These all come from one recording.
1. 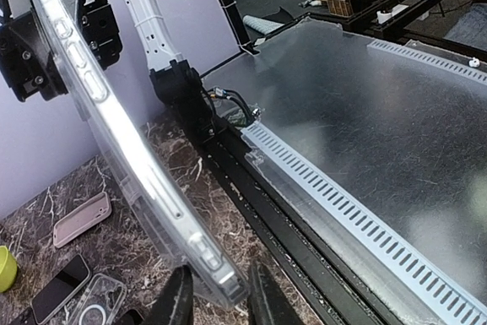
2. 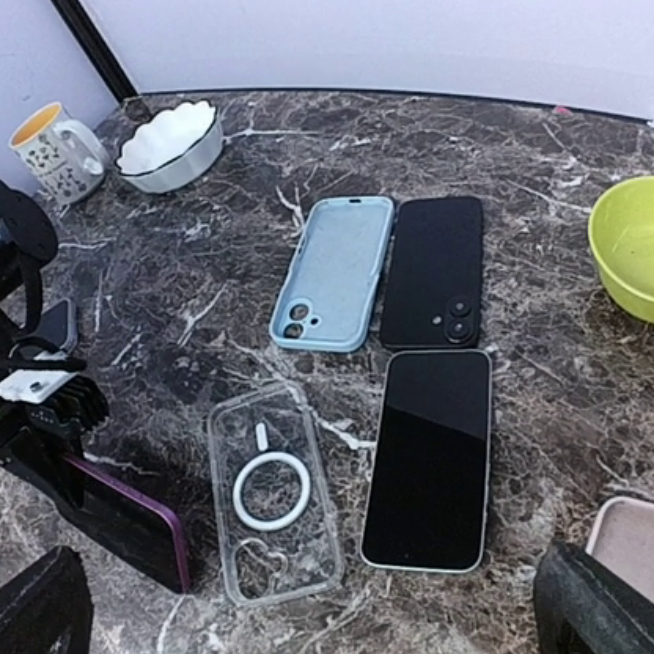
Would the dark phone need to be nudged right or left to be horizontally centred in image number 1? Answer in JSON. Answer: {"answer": "right"}
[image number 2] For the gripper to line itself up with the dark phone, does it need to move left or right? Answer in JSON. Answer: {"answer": "right"}
